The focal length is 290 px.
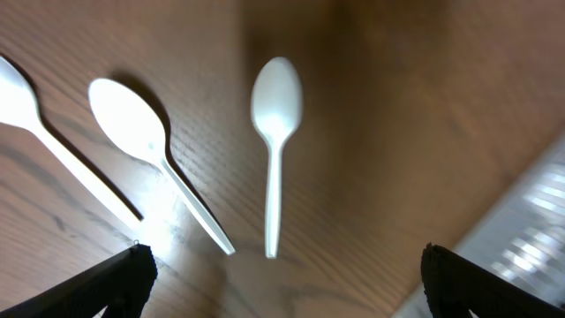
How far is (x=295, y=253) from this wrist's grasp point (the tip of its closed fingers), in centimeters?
17.7

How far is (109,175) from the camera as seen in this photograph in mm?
218

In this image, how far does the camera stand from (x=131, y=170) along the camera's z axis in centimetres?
22.0

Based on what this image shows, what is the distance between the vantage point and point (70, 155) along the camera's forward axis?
20.9 cm

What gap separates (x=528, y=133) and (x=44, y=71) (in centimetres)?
40.1

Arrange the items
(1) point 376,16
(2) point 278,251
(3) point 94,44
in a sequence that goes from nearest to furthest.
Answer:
(3) point 94,44, (1) point 376,16, (2) point 278,251

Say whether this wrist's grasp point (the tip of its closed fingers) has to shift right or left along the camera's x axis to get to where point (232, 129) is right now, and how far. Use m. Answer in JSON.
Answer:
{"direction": "left", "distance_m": 0.040}

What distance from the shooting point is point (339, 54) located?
22.0 centimetres

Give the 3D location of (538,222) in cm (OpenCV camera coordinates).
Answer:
(22.6, 5.6, 25.2)

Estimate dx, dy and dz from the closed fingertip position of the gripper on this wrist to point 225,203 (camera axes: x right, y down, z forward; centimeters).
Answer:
(-4.9, 0.3, 14.4)

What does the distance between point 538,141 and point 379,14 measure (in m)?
0.20

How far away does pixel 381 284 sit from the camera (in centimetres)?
29.0

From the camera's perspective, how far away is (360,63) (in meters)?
0.22

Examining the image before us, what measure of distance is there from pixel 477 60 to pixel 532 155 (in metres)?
0.12

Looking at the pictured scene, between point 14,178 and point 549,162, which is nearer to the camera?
point 14,178

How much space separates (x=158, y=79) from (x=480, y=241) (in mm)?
319

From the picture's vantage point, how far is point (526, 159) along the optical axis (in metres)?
0.28

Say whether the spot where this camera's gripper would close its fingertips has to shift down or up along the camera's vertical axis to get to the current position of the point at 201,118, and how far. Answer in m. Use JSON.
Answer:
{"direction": "up", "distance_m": 0.065}

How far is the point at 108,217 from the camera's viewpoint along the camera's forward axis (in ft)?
0.75

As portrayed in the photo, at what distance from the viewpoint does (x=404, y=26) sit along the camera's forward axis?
22.2 centimetres

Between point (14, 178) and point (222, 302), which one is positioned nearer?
point (14, 178)

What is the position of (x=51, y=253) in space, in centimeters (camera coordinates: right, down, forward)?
(-18.9, 7.5, 22.9)

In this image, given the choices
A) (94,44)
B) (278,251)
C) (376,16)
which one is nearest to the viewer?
(94,44)

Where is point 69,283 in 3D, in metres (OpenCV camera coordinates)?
(-0.051, 0.029, 0.067)

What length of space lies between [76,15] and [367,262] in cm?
30.7

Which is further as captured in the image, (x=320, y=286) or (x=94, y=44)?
(x=320, y=286)

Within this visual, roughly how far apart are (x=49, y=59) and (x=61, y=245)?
0.14 m
